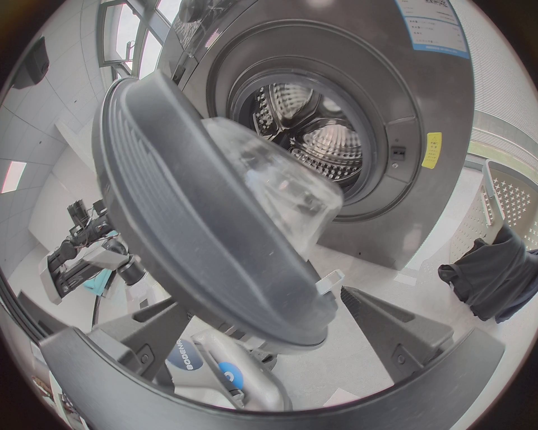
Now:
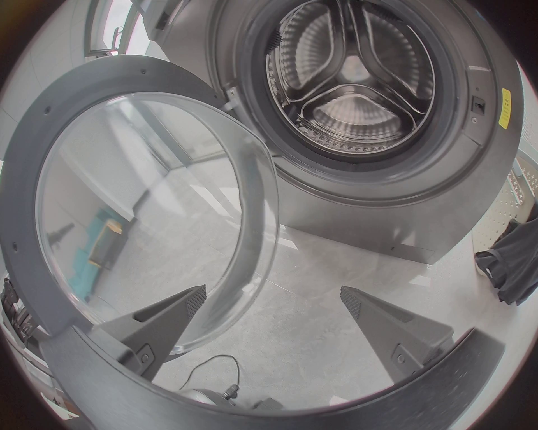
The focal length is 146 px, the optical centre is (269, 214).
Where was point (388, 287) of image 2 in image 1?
[357, 286]
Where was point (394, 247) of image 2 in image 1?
[361, 253]
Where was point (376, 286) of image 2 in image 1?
[346, 283]
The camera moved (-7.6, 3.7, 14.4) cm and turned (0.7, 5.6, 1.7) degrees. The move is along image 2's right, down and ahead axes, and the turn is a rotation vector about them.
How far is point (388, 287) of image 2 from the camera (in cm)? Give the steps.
Match in image 1: (357, 286)
Lens distortion: too large to triangulate
Depth by eye: about 33.6 cm
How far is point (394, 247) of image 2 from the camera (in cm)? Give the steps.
Match in image 1: (361, 253)
Lens distortion: too large to triangulate
Depth by eye: about 33.3 cm
